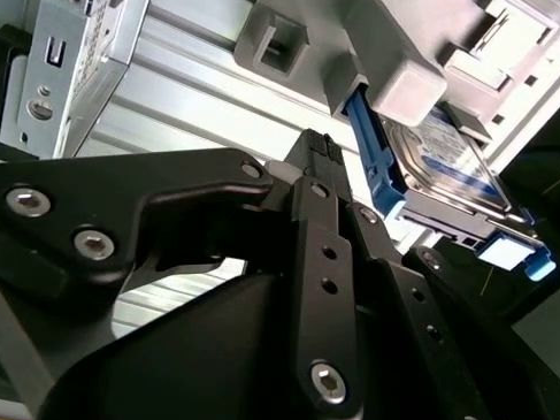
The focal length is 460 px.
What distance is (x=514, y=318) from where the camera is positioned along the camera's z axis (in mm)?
1835

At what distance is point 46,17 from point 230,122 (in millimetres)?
226

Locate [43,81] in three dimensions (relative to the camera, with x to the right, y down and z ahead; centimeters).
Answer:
(-9.0, -4.9, 17.2)

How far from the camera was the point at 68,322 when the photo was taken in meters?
0.071

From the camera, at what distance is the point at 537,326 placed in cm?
175.7

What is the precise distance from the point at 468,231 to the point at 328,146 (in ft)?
0.441

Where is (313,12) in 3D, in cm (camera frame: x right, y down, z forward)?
(2.4, -14.2, 31.9)

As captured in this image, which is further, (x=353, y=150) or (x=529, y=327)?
(x=529, y=327)

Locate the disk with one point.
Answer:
(445, 165)

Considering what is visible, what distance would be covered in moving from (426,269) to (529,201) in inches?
61.31

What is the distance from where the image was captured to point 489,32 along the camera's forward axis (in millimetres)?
319

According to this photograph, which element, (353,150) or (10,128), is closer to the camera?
(10,128)

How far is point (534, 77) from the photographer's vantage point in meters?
0.362

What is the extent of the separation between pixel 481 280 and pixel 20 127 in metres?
1.784

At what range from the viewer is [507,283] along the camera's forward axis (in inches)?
67.60

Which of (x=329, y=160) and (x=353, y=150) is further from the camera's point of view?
(x=353, y=150)

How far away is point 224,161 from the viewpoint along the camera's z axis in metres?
0.112

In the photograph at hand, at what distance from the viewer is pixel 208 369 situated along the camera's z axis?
2.67 inches
